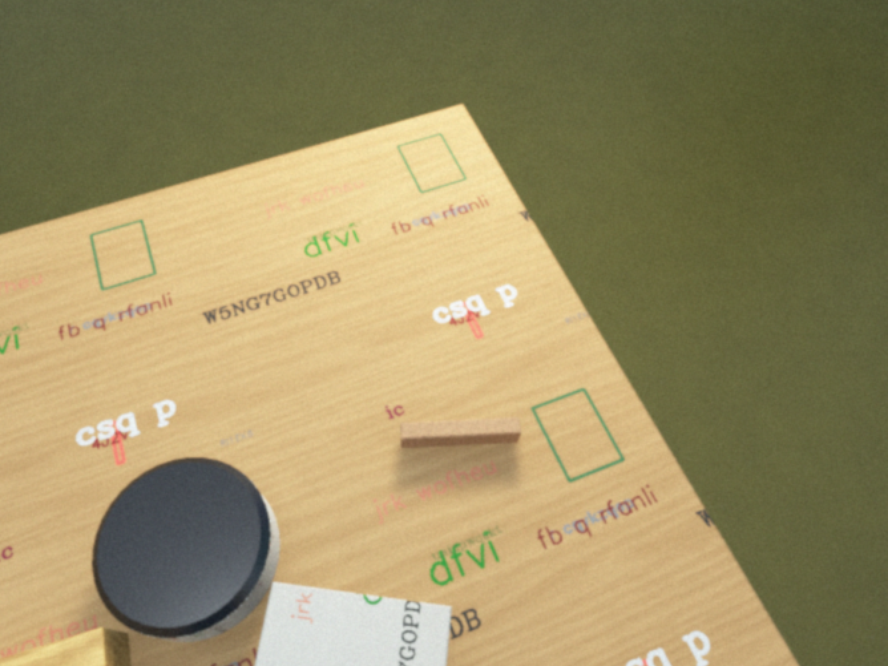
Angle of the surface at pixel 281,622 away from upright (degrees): 90
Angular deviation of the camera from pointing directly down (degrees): 29
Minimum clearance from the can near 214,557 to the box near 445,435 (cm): 7.7
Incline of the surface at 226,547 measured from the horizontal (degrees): 0
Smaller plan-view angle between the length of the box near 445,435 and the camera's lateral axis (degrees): 4
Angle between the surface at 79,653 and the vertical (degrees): 90
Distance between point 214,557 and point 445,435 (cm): 13.2
